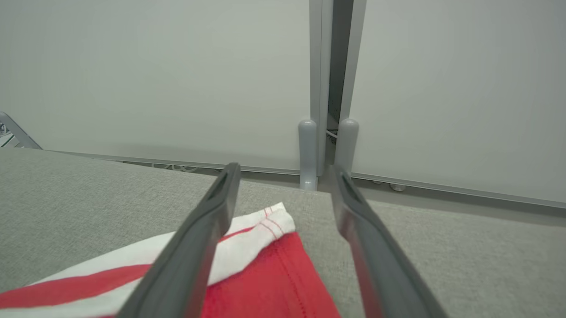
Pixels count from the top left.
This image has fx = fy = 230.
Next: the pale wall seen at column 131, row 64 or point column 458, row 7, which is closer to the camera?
point column 458, row 7
